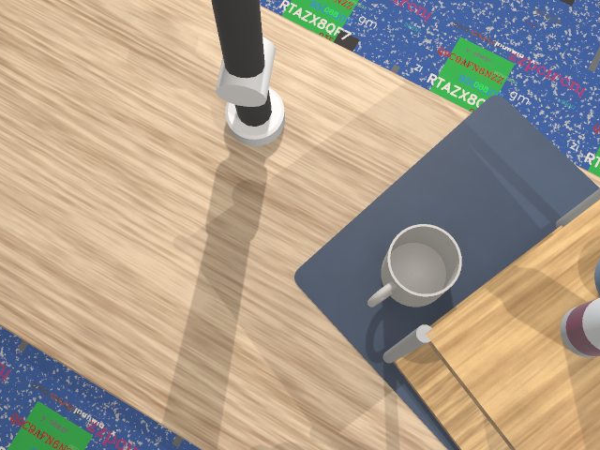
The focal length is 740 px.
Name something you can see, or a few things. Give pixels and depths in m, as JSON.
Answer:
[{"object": "mug", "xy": [419, 266], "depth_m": 0.967}]

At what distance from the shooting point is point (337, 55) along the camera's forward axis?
1.048m

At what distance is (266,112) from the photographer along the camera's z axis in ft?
3.167

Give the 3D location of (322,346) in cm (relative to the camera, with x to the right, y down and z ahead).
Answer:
(3.0, 15.7, 95.2)

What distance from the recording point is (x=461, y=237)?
979 mm

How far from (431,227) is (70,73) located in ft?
1.833

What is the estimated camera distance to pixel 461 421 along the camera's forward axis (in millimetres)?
907

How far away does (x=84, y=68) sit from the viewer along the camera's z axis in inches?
41.44

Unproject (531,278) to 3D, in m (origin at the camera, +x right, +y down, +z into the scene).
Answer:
(0.199, 0.047, 0.636)

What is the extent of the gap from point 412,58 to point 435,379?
978mm

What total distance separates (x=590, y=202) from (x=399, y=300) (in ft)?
0.844

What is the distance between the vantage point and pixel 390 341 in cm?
94.9

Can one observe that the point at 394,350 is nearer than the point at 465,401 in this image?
Yes

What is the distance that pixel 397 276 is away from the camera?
0.965 meters

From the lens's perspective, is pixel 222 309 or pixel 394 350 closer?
pixel 394 350

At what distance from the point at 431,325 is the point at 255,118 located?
350 millimetres

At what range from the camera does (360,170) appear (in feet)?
3.304
